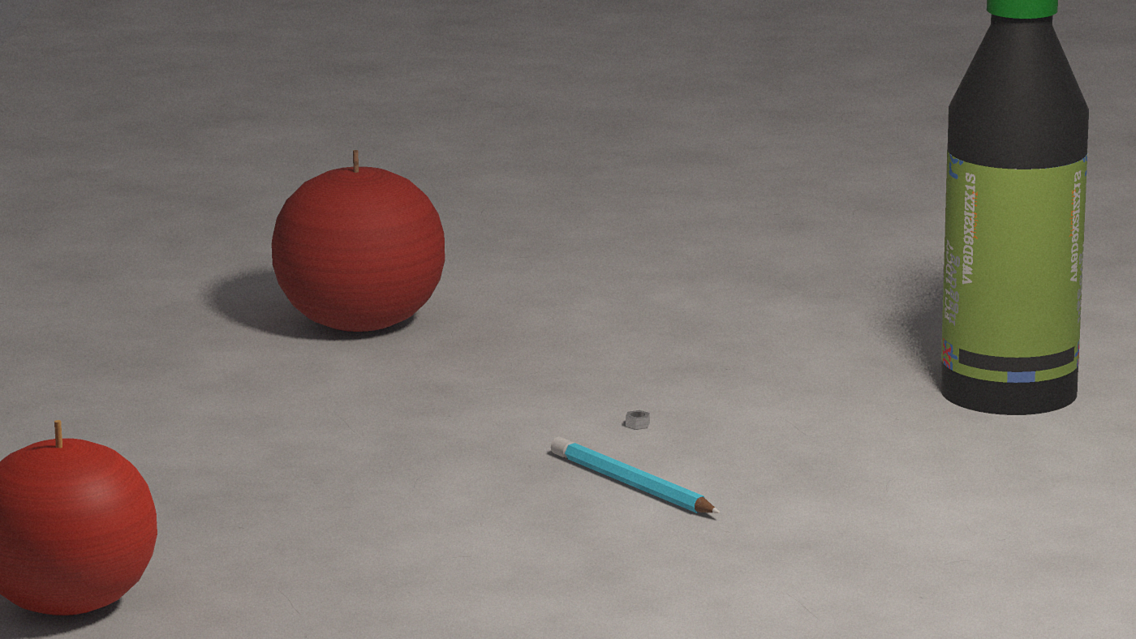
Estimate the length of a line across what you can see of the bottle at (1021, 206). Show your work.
Physical size ≈ 5.9 cm
Edge pixels: (945, 204), (1084, 209)
Size in pixels = √((1084 − 945)² + (209 − 204)²) = 139 px
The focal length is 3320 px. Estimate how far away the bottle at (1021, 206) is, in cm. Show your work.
Depth = focal length × physical size ÷ size in pixels = 3320 × 5.9 ÷ 139 = 140.9 cm
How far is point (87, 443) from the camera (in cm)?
123.3
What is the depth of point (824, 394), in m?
1.459
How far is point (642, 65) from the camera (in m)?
2.020
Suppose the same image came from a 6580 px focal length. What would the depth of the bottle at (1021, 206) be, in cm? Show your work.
Depth = focal length × physical size ÷ size in pixels = 6580 × 5.9 ÷ 139 = 279.3 cm
